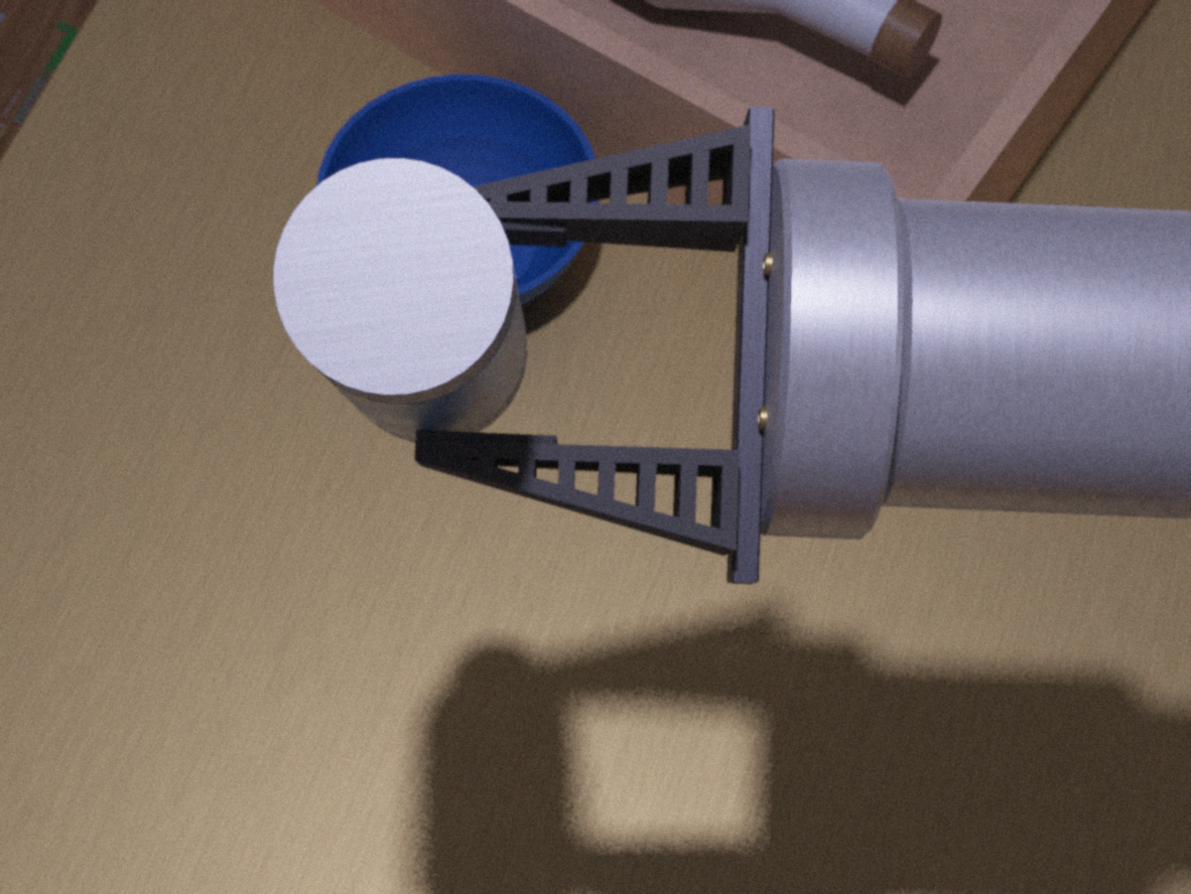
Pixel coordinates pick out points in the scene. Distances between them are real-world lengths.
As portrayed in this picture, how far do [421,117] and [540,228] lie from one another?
1.301 feet

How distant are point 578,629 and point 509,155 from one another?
214 millimetres

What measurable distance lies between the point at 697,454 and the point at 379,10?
1.592 ft

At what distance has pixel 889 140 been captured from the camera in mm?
820

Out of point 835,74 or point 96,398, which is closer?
point 96,398

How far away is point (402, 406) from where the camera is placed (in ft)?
1.205

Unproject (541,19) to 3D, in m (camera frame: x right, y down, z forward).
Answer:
(-0.022, -0.173, 0.758)

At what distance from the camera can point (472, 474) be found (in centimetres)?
40.6

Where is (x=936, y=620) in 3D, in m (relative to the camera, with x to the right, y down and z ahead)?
(0.131, 0.066, 0.719)

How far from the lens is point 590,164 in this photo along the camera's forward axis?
41.0 centimetres

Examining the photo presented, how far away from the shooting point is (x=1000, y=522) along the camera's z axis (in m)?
0.738

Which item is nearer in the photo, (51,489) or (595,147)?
(51,489)

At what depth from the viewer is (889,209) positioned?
15.28 inches

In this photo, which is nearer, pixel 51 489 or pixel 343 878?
pixel 343 878

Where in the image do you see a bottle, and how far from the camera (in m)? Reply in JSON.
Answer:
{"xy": [404, 297], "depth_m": 0.350}

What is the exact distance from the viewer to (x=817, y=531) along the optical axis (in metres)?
0.407

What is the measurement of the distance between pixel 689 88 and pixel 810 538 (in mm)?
184

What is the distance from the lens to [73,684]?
70.6cm
